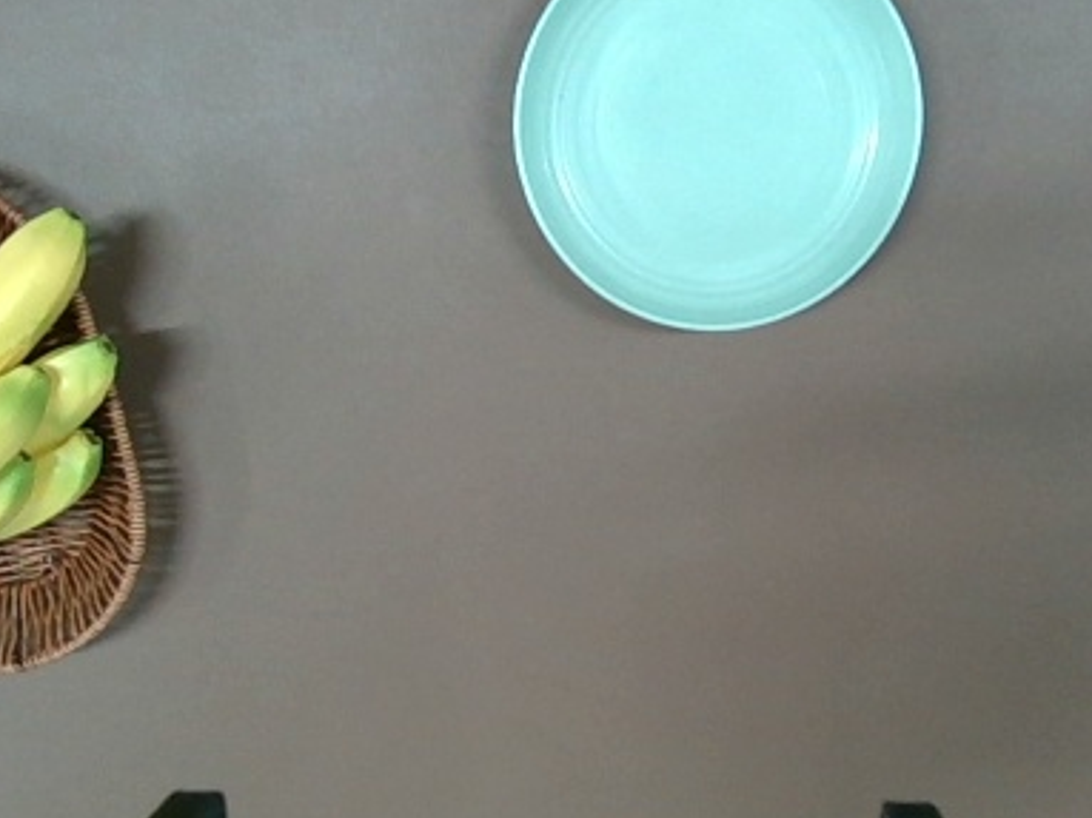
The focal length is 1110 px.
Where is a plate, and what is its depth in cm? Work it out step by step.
Pixel: (719, 115)
Opposite edges: (514, 119), (925, 119)
Apparent size = 925 - 514 = 411 px
True size ≈ 19.9 cm
Distance from the camera = focal length * true size / apparent size = 1110 * 19.9 / 411 = 53.7 cm
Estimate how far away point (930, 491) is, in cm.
61.5
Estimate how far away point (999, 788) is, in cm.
66.7
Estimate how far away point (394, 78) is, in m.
0.55
